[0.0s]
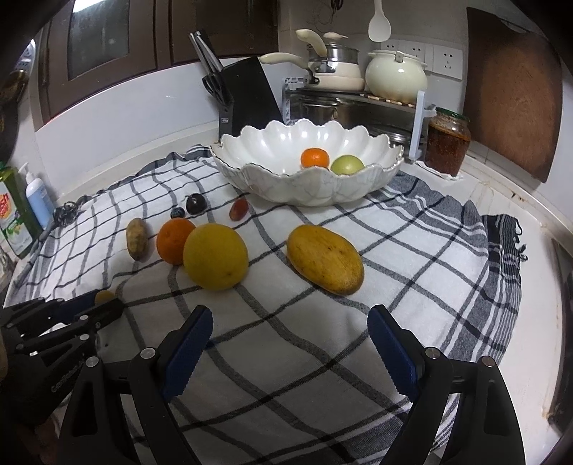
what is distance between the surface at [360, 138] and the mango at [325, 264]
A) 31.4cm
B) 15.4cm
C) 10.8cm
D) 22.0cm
A
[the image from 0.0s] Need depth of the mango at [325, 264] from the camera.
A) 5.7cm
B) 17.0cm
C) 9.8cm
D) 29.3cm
B
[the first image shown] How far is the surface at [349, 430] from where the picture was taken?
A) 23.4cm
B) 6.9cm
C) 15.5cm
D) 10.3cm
D
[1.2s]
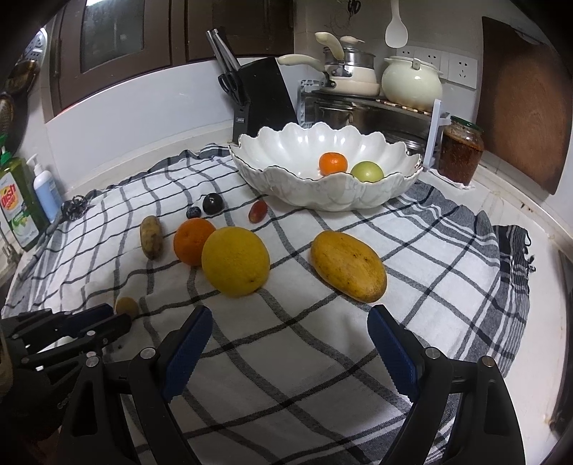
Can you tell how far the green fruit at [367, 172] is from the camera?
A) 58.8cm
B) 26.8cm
B
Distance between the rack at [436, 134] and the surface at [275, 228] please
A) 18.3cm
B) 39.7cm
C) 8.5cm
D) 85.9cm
B
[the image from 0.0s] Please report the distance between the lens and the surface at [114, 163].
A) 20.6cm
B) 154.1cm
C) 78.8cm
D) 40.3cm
D
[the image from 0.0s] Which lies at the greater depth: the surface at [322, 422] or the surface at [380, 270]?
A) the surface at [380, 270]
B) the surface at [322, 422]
A
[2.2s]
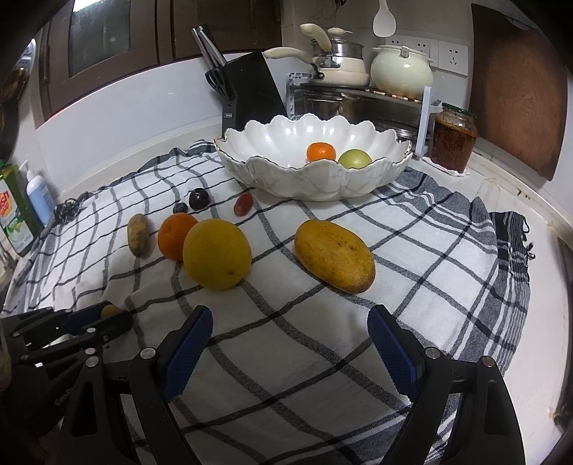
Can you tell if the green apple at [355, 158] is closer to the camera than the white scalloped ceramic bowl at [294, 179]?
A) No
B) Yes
A
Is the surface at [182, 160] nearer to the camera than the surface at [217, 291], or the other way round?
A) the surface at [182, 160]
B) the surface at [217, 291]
B
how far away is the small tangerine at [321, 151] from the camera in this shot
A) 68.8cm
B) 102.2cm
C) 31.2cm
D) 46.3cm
C
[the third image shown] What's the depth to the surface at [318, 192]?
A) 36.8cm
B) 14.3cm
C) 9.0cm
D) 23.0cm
D
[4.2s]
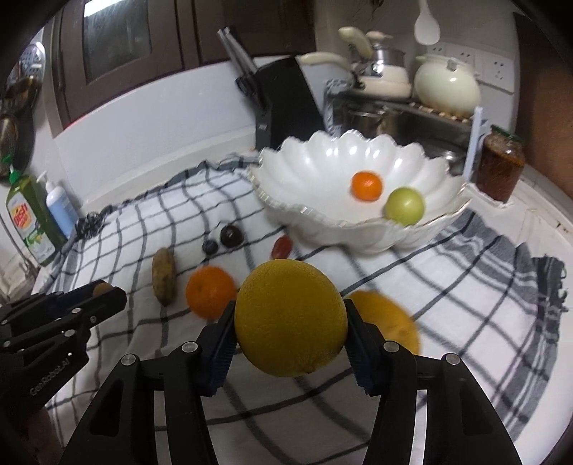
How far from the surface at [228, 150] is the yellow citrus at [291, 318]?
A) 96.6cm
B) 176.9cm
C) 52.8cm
C
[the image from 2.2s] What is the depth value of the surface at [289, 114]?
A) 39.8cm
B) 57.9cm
B
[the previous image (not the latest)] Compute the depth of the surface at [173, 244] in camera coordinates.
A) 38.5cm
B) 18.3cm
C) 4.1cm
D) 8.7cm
B
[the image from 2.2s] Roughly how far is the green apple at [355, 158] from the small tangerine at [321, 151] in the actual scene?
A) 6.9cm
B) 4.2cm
A
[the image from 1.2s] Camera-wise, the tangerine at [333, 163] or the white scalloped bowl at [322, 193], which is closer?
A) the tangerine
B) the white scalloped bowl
B
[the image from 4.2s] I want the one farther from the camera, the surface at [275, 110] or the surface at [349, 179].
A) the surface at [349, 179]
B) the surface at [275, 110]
B
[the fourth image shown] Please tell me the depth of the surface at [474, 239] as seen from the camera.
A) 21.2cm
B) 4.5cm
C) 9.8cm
A
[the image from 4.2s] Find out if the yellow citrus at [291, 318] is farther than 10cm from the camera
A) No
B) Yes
A
